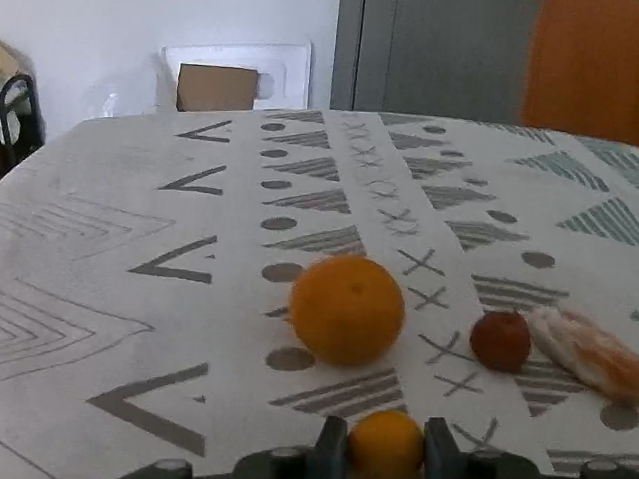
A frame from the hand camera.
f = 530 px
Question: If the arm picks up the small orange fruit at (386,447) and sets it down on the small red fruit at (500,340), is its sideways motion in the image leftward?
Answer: no

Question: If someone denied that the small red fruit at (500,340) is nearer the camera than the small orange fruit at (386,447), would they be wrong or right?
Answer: right

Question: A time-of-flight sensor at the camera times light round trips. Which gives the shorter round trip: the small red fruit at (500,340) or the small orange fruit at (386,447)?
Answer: the small orange fruit

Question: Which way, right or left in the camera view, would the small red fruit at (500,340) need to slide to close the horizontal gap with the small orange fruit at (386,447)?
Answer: left

